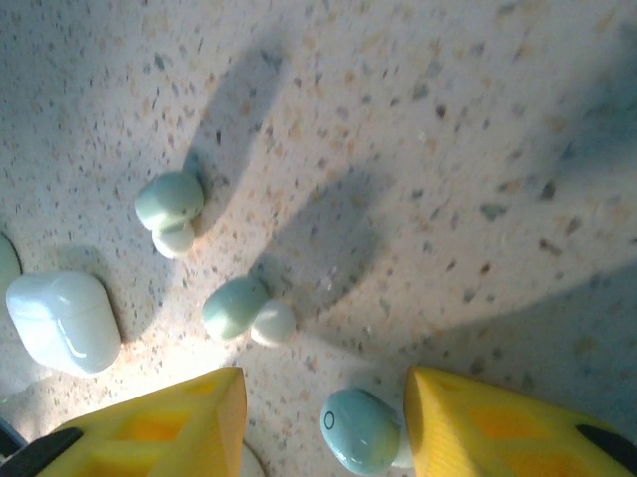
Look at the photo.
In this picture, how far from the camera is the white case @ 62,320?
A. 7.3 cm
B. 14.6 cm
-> B
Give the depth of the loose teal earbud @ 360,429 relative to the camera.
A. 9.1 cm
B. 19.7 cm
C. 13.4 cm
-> A
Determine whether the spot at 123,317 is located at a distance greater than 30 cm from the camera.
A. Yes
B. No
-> B
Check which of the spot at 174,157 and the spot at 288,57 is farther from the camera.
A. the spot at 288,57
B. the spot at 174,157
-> B
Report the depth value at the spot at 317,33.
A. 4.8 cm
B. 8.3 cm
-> B
